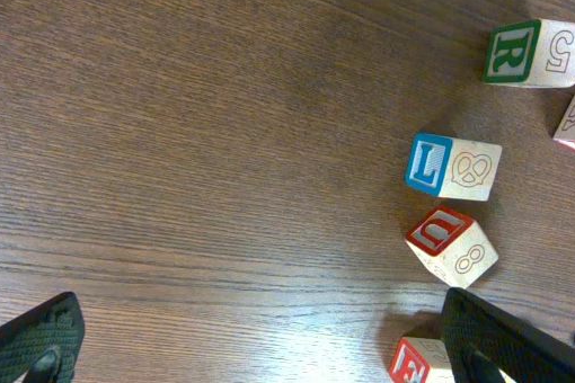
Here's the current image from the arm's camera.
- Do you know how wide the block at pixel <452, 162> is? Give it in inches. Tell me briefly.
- Probably around 1.1 inches.
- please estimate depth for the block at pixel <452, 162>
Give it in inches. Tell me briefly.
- It's about 7.1 inches away.
